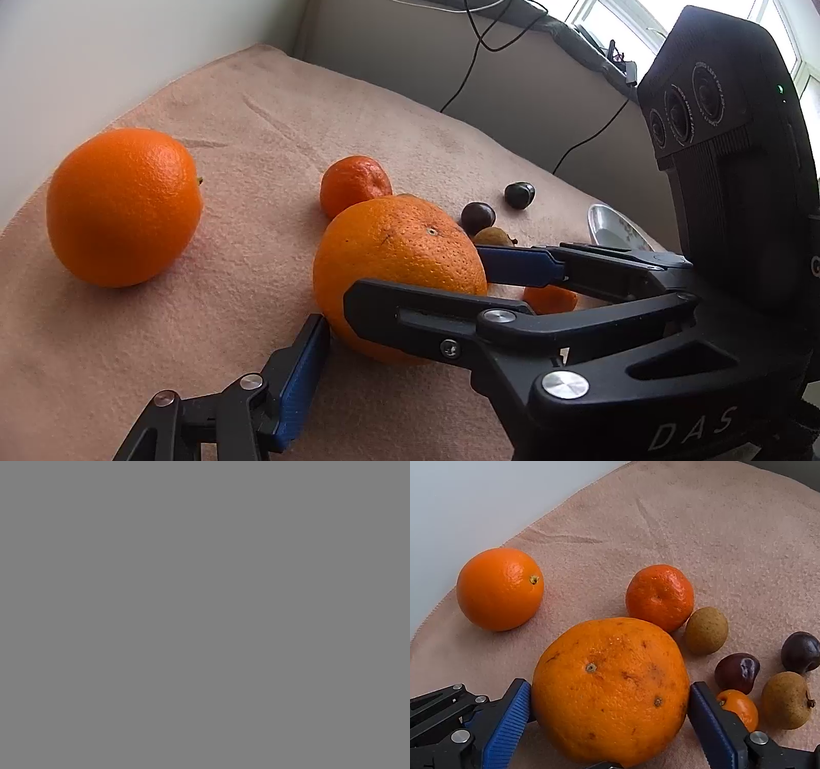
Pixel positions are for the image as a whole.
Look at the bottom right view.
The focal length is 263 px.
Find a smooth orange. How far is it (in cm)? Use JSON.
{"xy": [499, 589], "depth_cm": 16.9}
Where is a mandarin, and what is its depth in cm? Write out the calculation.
Pixel: (659, 597)
Edges: (630, 582), (693, 610)
Apparent size = √((693 − 630)² + (610 − 582)²) = 69 px
Real size ≈ 4.0 cm
Distance = focal length × real size / apparent size = 263 × 4.0 / 69 = 15.2 cm
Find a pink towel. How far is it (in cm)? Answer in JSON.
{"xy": [754, 539], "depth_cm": 17.6}
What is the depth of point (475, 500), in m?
0.215
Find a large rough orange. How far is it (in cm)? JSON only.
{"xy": [612, 690], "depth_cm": 9.5}
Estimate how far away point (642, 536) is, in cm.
21.5
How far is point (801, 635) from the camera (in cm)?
11.3
